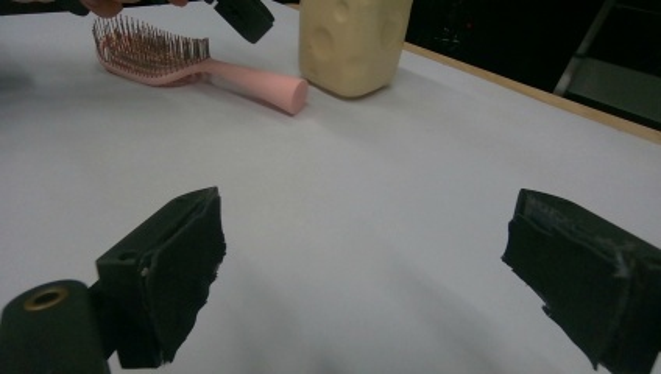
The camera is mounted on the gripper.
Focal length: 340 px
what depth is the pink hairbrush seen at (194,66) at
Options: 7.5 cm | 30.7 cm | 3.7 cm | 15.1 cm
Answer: 30.7 cm
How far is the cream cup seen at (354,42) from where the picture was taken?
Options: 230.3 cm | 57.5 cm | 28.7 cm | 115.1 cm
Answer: 28.7 cm
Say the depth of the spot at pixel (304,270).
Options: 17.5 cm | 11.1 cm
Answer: 17.5 cm
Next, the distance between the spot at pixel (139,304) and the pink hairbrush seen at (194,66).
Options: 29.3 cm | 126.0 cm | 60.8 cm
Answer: 29.3 cm
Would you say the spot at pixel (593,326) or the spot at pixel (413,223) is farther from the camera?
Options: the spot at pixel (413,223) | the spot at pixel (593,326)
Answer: the spot at pixel (413,223)
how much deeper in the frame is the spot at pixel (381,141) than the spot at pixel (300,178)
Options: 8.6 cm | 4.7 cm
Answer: 4.7 cm
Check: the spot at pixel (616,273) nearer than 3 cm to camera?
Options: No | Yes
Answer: No
